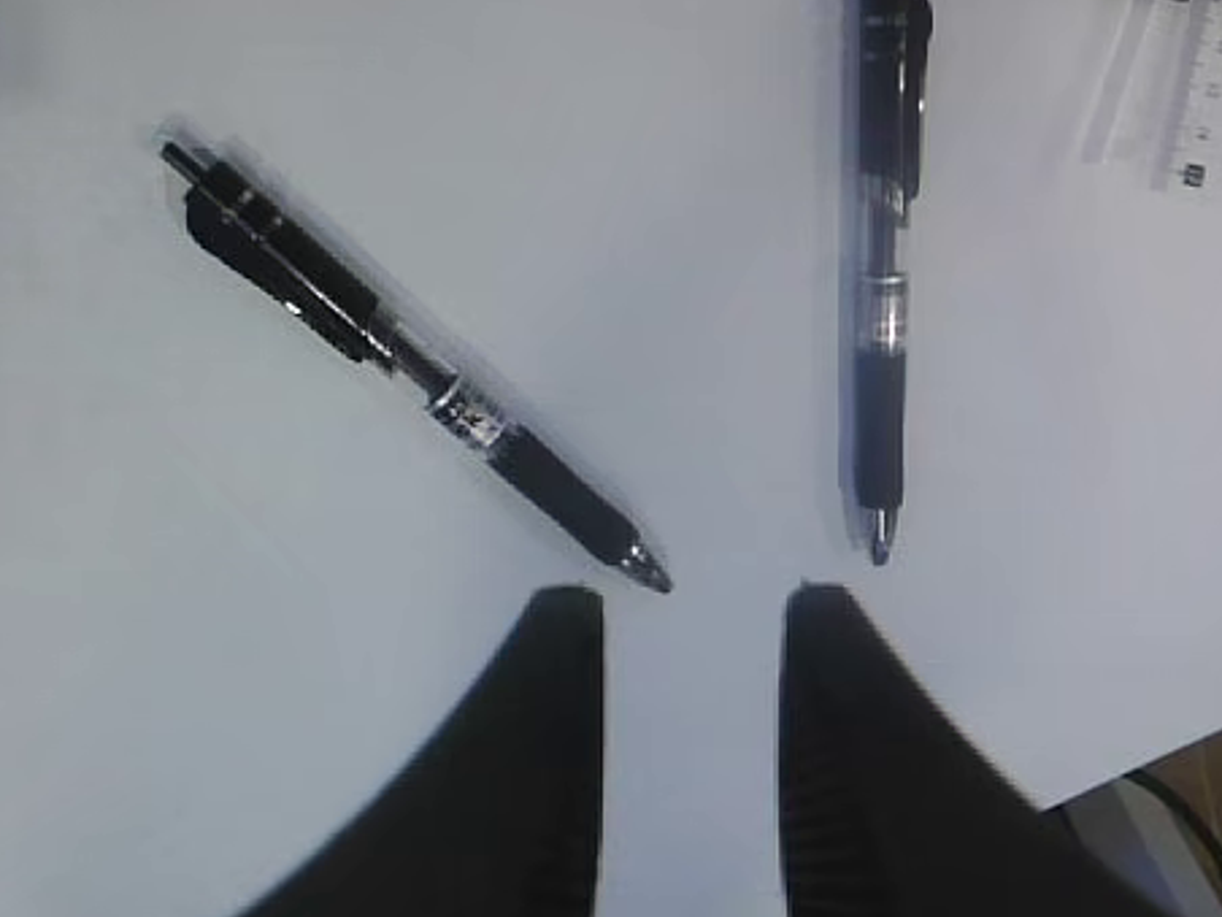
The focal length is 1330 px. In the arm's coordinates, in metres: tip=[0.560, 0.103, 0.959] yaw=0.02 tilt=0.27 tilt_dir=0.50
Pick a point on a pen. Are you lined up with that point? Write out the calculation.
Pen: pixel (241, 228)
Where the gripper would land: (487, 286)
Gap right in the picture ~ -0.050 m
Gap up in the picture ~ 0.016 m
Picture right, in the arm's axes = (cos(yaw), sin(yaw)) = (cos(0.02), sin(0.02)) = (1.000, 0.020)
Picture up, in the arm's axes = (-sin(yaw), cos(yaw)) = (-0.020, 1.000)
Move = gap right * picture right + gap up * picture up = -0.050 * (1.000, 0.020) + 0.016 * (-0.020, 1.000) = (-0.050, 0.015) m
Target = tip + move = (0.560, 0.103) + (-0.050, 0.015) = (0.510, 0.118) m
Distance to move = sqrt((-0.050)**2 + 0.015**2) = 0.052 m
Lined up (within 0.02 m)? 0.052 >= 0.02, so no
